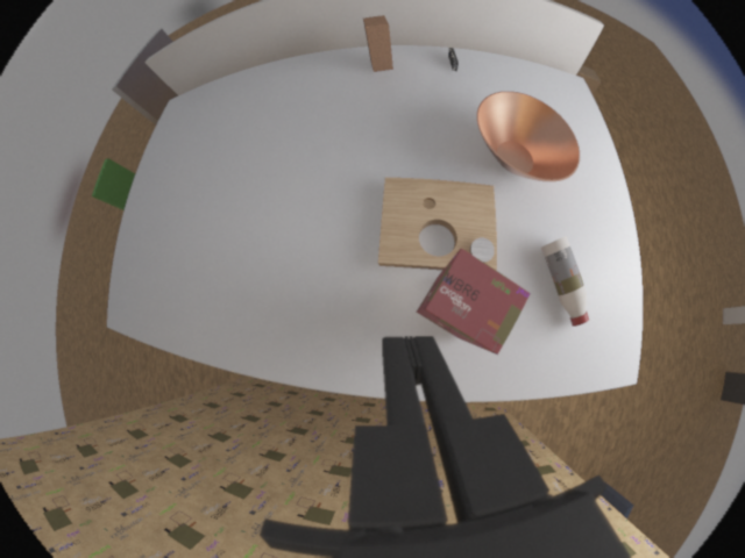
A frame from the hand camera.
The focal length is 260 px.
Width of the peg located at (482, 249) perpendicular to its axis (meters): 0.032 metres
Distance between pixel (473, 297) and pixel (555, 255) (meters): 0.211 metres
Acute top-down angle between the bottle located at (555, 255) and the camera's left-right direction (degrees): 71 deg
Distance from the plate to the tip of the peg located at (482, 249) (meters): 0.009 metres
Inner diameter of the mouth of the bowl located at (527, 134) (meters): 0.166 metres
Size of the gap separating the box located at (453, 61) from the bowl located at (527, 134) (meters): 0.159 metres
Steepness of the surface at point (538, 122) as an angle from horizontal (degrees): 56 deg
